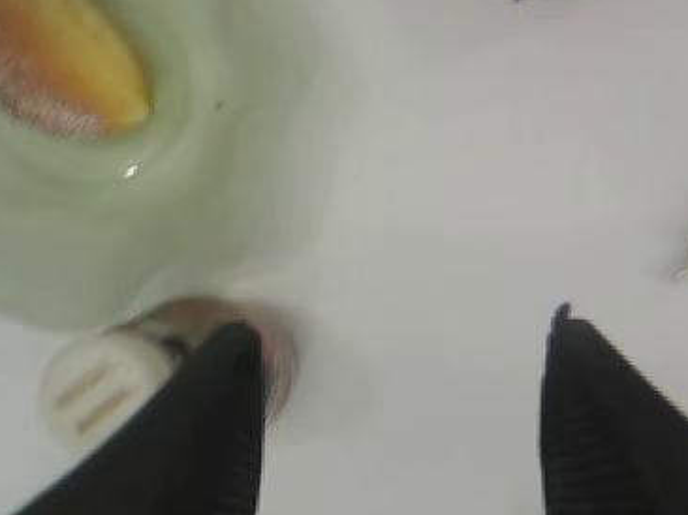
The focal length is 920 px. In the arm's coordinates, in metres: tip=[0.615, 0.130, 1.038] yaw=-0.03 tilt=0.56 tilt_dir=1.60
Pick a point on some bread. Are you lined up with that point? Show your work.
Bread: pixel (17, 19)
Where the gripper would land: (417, 346)
Gap right in the picture ~ -0.155 m
Gap up in the picture ~ 0.124 m
Picture right, in the arm's axes = (cos(yaw), sin(yaw)) = (cos(-0.03), sin(-0.03)) = (1.000, -0.030)
Picture up, in the arm's axes = (-sin(yaw), cos(yaw)) = (0.030, 1.000)
Move = gap right * picture right + gap up * picture up = -0.155 * (1.000, -0.030) + 0.124 * (0.030, 1.000) = (-0.151, 0.129) m
New position = tip + move = (0.615, 0.130) + (-0.151, 0.129) = (0.464, 0.259) m
Length of the move = sqrt((-0.151)**2 + 0.129**2) = 0.199 m
Lined up (within 0.02 m)? 0.199 >= 0.02, so no
